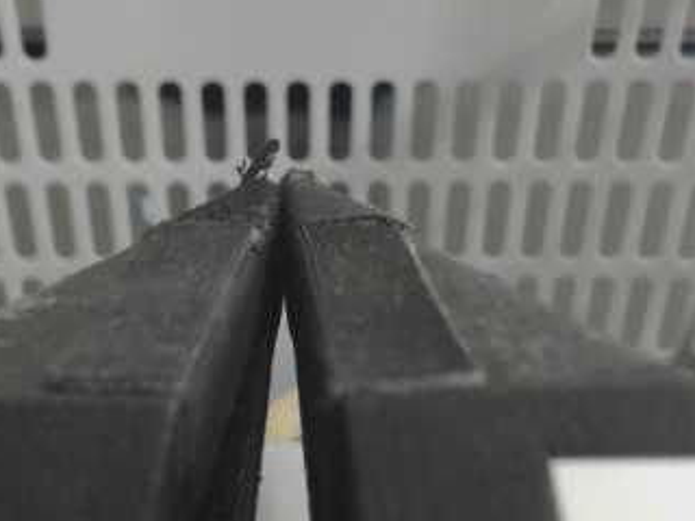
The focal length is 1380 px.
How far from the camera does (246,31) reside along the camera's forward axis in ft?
1.468

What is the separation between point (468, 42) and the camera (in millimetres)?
460

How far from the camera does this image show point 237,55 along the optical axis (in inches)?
17.83

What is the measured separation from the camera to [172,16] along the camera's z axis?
1.449ft

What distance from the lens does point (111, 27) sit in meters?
0.442

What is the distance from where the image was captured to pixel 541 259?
536mm
